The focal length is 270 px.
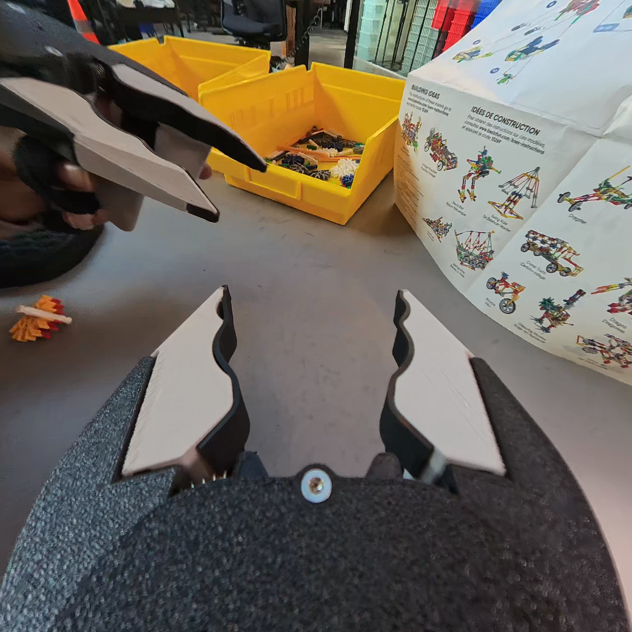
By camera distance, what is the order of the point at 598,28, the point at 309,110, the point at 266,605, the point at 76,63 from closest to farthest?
1. the point at 266,605
2. the point at 76,63
3. the point at 598,28
4. the point at 309,110

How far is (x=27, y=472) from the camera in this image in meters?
0.16

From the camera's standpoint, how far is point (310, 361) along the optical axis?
0.712 feet

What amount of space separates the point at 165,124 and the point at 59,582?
0.738 feet

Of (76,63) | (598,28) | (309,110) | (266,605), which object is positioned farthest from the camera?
(309,110)

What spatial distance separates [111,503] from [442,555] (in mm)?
62

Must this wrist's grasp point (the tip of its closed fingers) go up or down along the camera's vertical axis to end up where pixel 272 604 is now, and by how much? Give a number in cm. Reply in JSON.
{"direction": "down", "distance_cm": 5.6}

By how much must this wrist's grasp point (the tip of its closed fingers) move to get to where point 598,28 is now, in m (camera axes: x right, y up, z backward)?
(0.208, 0.198, -0.043)

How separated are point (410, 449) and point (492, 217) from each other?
0.825 feet

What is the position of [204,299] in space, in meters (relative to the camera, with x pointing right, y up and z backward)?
(-0.105, 0.015, -0.249)

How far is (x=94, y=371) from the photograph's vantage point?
19.8cm

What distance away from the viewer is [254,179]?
33.5 cm

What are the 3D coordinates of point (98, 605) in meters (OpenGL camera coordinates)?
(-0.031, -0.042, -0.038)

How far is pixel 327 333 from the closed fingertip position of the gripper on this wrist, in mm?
89

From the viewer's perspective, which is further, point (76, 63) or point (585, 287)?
point (585, 287)

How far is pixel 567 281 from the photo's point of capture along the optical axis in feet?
0.68

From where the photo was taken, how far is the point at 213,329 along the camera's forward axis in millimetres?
101

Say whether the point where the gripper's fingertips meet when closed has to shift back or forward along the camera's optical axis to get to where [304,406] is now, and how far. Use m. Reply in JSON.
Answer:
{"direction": "forward", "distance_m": 0.042}

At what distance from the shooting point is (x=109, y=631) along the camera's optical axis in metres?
0.04

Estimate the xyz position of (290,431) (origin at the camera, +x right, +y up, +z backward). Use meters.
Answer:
(-0.018, -0.080, -0.182)

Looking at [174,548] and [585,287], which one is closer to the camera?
[174,548]

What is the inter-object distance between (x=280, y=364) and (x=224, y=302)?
0.348 feet

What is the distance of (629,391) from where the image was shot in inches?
8.73

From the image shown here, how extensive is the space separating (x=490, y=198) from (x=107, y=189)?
28.9cm

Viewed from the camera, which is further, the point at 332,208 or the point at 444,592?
the point at 332,208

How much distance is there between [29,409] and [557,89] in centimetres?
43.7

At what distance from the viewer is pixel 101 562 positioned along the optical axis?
0.04 metres
